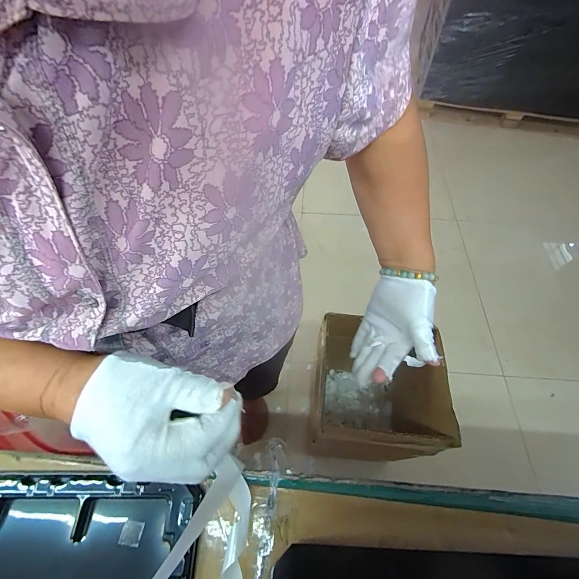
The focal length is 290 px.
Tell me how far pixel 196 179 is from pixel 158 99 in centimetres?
3.8

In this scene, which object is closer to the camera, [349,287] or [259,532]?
[259,532]

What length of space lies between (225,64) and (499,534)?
1.390ft

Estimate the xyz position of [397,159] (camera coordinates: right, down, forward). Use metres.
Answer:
(0.120, -0.144, 0.323)

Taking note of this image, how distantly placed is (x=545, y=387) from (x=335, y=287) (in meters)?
0.900

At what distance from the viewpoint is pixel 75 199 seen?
138mm

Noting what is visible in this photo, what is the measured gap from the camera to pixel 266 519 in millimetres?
280

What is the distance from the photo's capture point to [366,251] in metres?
1.495

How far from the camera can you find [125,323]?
0.198 metres

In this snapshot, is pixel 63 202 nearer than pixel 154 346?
Yes

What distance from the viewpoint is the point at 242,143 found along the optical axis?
158 mm

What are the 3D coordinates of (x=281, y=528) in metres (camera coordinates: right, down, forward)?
(-0.007, 0.227, 0.278)

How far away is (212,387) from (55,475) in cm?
22.4

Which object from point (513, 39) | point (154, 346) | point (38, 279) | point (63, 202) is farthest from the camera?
point (513, 39)

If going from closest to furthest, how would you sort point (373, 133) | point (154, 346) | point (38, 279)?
point (38, 279) < point (154, 346) < point (373, 133)

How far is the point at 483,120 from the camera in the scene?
1786 mm

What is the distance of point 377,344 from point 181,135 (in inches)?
13.54

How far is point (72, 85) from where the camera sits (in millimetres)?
116

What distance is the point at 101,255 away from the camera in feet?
0.548

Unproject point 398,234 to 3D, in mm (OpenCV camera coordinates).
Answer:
(135, -67, 360)

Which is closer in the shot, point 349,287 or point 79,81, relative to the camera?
point 79,81

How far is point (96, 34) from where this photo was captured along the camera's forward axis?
110mm

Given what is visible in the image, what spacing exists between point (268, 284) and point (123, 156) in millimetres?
221
